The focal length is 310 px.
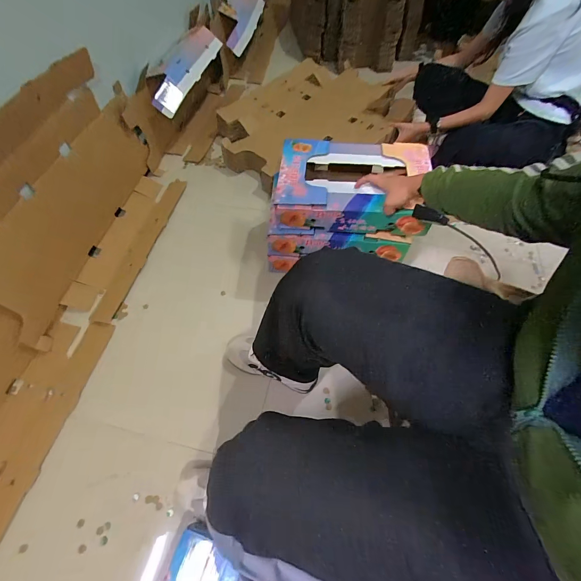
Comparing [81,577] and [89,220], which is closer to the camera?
[81,577]

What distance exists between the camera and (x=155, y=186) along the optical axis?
3.992 feet

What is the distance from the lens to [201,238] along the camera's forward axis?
3.611 ft

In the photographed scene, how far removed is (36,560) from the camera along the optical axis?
653mm

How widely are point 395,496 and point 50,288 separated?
3.263 ft

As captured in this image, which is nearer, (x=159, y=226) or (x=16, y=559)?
(x=16, y=559)

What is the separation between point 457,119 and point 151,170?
1.235 metres

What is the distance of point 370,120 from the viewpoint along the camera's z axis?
132.1 cm

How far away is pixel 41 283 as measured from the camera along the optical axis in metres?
0.866

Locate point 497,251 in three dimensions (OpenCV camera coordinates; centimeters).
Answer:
(69.2, -13.1, 103.7)

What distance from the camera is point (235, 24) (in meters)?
1.751

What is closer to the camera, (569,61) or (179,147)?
(569,61)

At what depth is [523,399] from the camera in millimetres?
362

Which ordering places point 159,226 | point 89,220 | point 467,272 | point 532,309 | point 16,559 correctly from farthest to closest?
1. point 159,226
2. point 89,220
3. point 16,559
4. point 467,272
5. point 532,309

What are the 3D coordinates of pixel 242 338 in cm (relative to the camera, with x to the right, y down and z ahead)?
(-13.5, 13.3, 86.7)

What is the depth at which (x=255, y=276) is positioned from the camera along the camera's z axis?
101.9 cm

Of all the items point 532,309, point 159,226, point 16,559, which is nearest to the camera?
point 532,309

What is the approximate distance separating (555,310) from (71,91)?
1214 millimetres

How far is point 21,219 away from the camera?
808 mm

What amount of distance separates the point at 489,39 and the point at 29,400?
2.040 meters

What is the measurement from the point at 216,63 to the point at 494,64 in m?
1.160

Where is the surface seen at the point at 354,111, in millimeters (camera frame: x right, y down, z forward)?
(326, -919, 1590)

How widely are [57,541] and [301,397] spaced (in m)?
0.615
